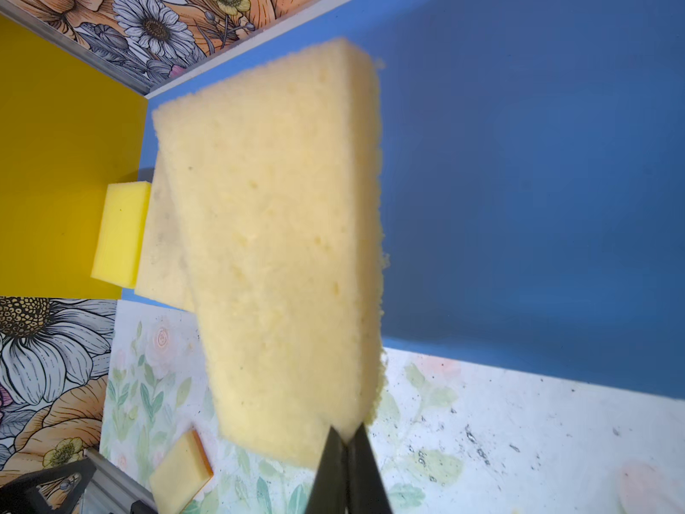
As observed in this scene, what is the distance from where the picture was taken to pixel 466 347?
0.13 m

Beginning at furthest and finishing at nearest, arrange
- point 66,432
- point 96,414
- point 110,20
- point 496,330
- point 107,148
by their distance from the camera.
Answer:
point 96,414 → point 66,432 → point 110,20 → point 107,148 → point 496,330

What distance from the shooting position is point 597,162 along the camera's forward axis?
11.4 centimetres

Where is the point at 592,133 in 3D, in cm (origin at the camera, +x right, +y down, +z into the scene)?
(10.1, -4.6, 11.6)

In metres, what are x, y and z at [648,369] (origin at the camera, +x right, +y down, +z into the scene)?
(0.108, 0.037, 0.098)

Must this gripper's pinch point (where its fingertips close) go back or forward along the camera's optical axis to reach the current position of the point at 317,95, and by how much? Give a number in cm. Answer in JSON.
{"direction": "back", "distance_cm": 2.0}

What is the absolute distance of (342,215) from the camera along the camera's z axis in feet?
0.24

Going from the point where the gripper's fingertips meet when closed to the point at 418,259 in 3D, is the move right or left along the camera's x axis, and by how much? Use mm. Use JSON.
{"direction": "right", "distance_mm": 38}

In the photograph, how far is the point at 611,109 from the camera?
0.374 ft

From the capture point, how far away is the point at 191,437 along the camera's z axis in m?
0.41

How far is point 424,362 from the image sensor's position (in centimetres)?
27.2

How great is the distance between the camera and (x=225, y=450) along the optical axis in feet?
1.27

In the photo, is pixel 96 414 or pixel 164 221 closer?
pixel 164 221

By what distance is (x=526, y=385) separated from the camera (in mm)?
229

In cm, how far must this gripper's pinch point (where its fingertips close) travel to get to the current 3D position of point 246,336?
4.5

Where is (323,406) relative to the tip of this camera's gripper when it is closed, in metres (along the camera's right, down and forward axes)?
(-0.006, -0.014, -0.009)

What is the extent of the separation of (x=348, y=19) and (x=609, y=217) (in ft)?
0.59

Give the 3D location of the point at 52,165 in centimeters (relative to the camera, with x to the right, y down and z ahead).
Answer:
(-24.7, -7.3, 25.3)

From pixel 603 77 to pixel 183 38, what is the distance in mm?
649

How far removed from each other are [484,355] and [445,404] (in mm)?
163

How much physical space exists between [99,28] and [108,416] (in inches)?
26.50

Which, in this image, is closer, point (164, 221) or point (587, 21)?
point (587, 21)

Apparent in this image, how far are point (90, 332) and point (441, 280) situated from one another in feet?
2.45

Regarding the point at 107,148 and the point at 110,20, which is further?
the point at 110,20

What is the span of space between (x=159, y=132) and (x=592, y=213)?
163mm

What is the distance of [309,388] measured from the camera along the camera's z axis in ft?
0.28

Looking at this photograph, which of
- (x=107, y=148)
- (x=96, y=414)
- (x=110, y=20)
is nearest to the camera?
(x=107, y=148)
